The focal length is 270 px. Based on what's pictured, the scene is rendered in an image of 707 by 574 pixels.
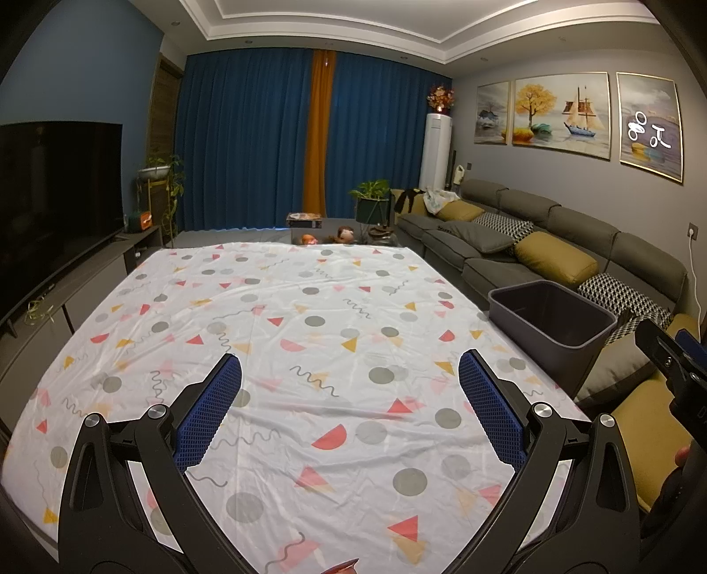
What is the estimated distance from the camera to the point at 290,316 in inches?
16.54

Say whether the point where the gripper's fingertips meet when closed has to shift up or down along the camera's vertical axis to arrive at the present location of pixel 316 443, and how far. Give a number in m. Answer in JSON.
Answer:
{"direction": "down", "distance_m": 0.122}

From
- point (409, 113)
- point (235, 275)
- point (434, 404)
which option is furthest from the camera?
point (409, 113)

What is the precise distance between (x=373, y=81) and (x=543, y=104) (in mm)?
2113

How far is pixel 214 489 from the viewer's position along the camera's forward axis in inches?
6.15

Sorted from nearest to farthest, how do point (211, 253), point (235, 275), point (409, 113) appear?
point (235, 275) < point (211, 253) < point (409, 113)

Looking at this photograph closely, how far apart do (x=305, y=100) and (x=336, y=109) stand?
1.348 ft

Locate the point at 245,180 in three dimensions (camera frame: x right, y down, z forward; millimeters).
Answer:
(-1271, -1216, 2938)

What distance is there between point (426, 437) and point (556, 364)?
9.57 inches

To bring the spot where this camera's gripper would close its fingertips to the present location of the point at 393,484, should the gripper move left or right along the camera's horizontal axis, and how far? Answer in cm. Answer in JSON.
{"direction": "right", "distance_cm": 3.8}

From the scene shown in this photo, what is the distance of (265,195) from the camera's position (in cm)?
307.3

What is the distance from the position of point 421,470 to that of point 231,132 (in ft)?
11.409

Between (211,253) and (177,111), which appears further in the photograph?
(177,111)

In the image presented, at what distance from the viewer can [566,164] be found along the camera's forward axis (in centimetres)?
155.3

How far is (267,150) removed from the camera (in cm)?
285.9

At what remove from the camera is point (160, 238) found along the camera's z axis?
1.799 meters

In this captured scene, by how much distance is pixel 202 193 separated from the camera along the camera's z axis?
9.361 feet

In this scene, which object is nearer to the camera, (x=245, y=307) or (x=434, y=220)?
(x=245, y=307)

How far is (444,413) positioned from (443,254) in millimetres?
1797

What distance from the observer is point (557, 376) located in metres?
0.300

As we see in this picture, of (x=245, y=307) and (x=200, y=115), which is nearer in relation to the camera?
(x=245, y=307)

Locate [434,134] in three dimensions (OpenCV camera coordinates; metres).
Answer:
(1.067, -1.864, 2.957)

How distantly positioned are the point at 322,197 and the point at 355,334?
3.065 m

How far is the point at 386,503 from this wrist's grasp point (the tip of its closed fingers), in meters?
0.162

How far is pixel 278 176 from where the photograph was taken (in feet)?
9.927

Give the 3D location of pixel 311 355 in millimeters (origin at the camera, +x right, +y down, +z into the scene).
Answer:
(-52, 99, 343)

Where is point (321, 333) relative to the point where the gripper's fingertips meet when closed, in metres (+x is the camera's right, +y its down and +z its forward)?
(-0.043, 0.043, 0.260)
